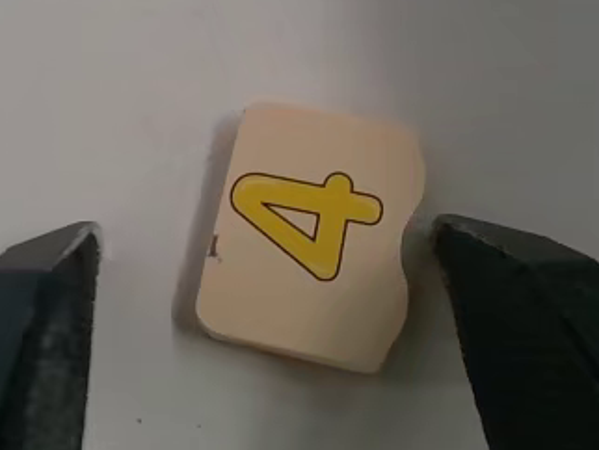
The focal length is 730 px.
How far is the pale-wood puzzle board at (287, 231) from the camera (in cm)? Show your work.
True size ≈ 2.5 cm
Edge pixels: (217, 219), (399, 252)
Size in the image = √((399 − 217)² + (252 − 219)²) = 185 px
Depth = focal length × true size ÷ size in the image = 730 × 2.5 ÷ 185 = 9.9 cm
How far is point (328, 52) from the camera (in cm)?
11.4
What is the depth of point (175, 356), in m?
0.096
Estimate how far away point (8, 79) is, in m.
0.114
